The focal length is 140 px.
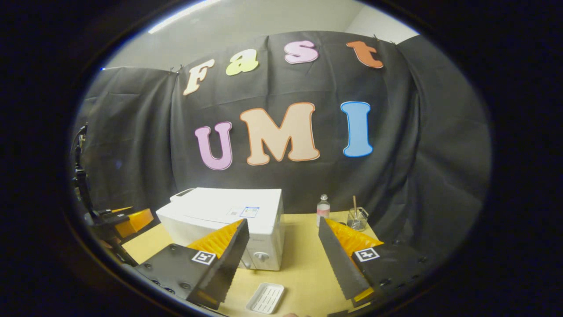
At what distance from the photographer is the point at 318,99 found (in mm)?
583

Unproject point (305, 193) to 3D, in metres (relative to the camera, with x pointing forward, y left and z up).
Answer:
(0.700, -0.120, -0.178)

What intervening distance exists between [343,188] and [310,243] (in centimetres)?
35.0

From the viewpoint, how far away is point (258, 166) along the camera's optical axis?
708 millimetres

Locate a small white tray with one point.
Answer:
(265,298)

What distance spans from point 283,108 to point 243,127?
0.739 ft

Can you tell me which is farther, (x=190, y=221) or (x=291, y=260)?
(x=291, y=260)

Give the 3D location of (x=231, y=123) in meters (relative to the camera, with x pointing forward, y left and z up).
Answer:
(0.683, 0.269, 0.236)

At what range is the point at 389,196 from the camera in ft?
2.059

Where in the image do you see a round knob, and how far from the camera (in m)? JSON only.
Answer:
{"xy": [261, 256], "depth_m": 0.294}

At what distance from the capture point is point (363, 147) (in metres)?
0.600

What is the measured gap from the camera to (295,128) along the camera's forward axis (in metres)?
0.633

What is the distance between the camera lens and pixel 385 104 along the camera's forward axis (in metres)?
0.520

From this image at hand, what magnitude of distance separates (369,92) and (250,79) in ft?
2.050

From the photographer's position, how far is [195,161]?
0.777 m

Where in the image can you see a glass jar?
(357, 218)

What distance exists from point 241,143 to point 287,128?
9.76 inches

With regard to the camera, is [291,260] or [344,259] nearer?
[344,259]

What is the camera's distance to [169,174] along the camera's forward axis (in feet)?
2.594

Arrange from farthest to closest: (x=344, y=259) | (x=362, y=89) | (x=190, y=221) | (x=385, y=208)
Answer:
(x=385, y=208)
(x=362, y=89)
(x=190, y=221)
(x=344, y=259)

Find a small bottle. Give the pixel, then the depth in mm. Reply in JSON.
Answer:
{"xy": [323, 210], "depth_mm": 569}
